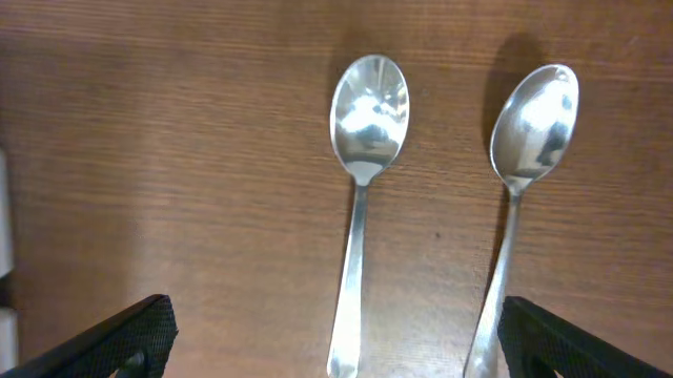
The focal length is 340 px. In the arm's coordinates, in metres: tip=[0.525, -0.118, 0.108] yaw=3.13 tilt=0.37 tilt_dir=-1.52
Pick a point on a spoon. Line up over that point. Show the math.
Spoon: pixel (531, 135)
Where the gripper would land: (338, 235)
Gap right in the picture ~ 0.099 m
Gap up in the picture ~ 0.057 m
Picture right, in the arm's axes = (cos(yaw), sin(yaw)) = (cos(3.13), sin(3.13)) = (-1.000, 0.012)
Picture up, in the arm's axes = (-sin(yaw), cos(yaw)) = (-0.012, -1.000)
Move = gap right * picture right + gap up * picture up = 0.099 * (-1.000, 0.012) + 0.057 * (-0.012, -1.000) = (-0.100, -0.056) m
Goal = tip + move = (0.525, -0.118) + (-0.100, -0.056) = (0.425, -0.174) m
Length of the move = sqrt((-0.100)**2 + (-0.056)**2) = 0.115 m
Lined up before moving (within 0.02 m)? 0.115 >= 0.02, so no
